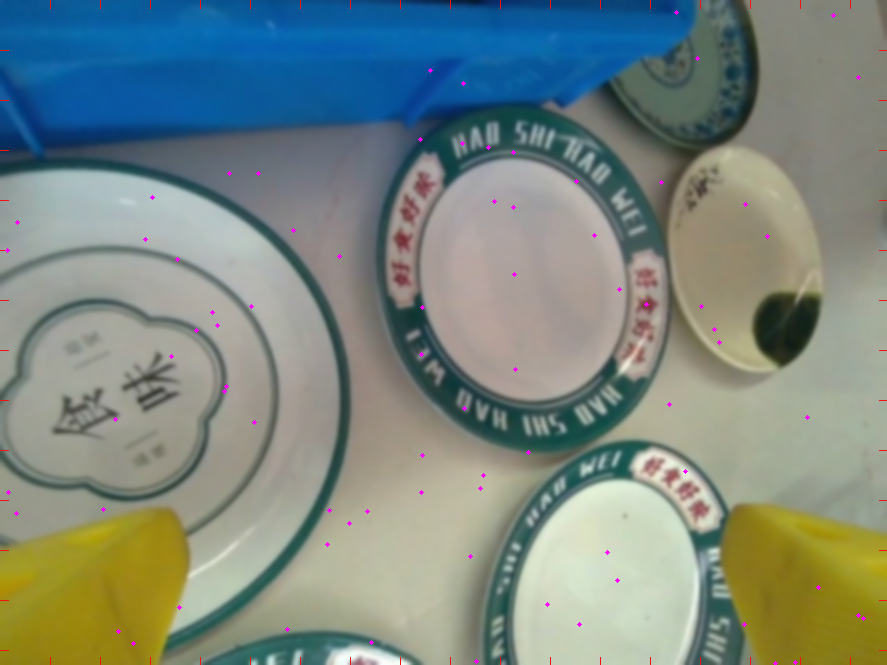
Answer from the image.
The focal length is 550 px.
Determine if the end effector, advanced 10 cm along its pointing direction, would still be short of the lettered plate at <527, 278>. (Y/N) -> Y
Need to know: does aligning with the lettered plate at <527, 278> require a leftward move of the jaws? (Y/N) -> N
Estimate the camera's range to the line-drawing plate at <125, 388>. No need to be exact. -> roughly 21 cm
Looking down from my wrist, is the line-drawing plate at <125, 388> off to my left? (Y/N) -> Y
